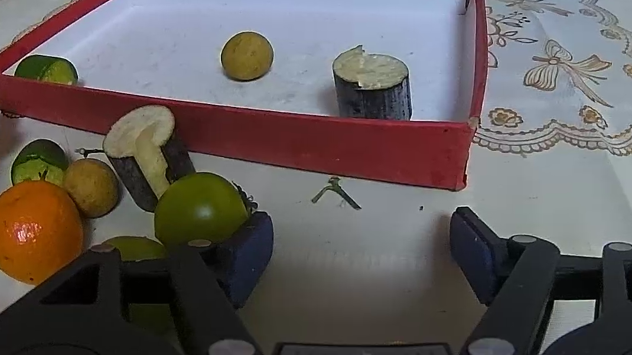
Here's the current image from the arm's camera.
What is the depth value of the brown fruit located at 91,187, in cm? 16.2 cm
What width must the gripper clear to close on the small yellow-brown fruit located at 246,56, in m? 0.032 m
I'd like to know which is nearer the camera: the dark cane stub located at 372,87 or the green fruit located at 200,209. the green fruit
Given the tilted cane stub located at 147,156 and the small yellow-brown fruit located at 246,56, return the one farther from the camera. the small yellow-brown fruit
